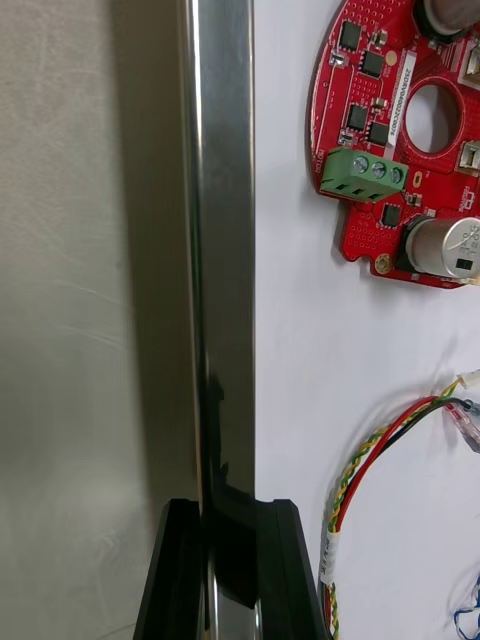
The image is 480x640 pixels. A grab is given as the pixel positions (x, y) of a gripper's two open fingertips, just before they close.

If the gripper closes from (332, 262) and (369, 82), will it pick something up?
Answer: Yes

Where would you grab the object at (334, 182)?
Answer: [[344, 236], [371, 117]]

